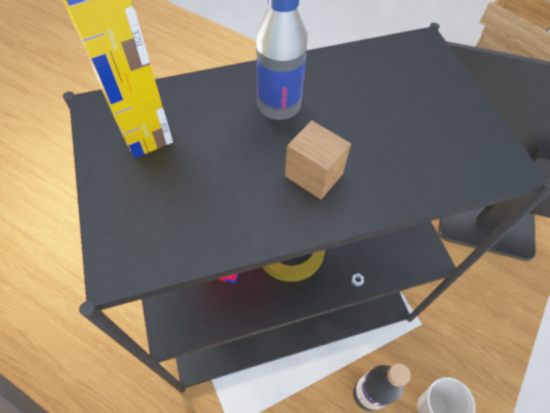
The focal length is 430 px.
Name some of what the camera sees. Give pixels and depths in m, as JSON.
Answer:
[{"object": "block", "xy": [316, 159], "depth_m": 0.412}, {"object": "bottle", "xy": [381, 386], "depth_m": 0.692}]

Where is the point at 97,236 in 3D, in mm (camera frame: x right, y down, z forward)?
(-173, 29, 425)

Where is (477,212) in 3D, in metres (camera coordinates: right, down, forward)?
(0.486, 0.013, 1.044)

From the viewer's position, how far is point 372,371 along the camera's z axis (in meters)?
0.73

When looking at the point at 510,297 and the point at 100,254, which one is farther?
the point at 510,297

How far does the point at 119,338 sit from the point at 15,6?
139.9 centimetres

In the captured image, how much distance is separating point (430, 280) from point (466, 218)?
0.42 m

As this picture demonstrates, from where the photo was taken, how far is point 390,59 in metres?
0.56

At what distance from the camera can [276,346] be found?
87.2 centimetres

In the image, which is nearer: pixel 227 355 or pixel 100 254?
pixel 100 254

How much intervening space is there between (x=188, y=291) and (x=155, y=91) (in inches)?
13.54

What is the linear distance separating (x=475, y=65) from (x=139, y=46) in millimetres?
556

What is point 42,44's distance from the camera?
131.9cm

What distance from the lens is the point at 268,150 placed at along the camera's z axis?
0.48m

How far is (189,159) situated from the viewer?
47.3 centimetres

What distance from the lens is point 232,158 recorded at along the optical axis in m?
0.47

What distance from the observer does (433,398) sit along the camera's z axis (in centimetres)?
83.9

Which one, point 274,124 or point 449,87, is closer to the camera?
point 274,124
